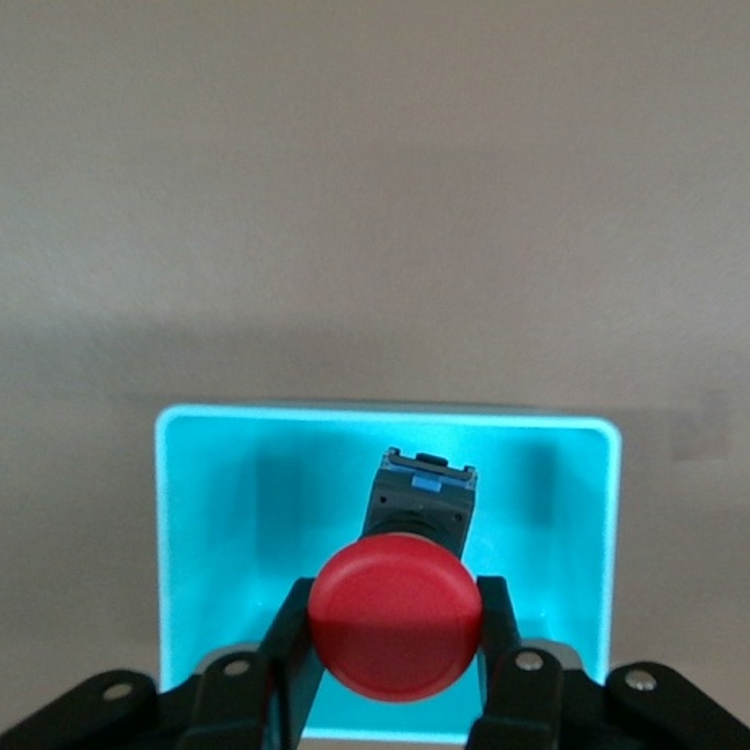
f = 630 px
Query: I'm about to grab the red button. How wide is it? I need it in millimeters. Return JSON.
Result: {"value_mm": 38}
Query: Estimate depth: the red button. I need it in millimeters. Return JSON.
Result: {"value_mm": 139}
